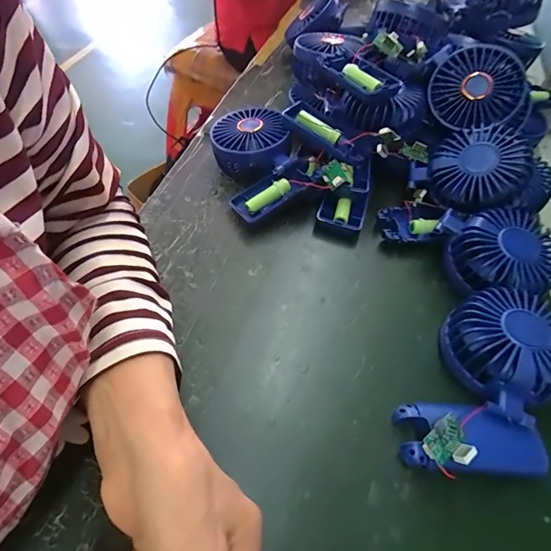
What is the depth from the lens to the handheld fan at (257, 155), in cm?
42.8
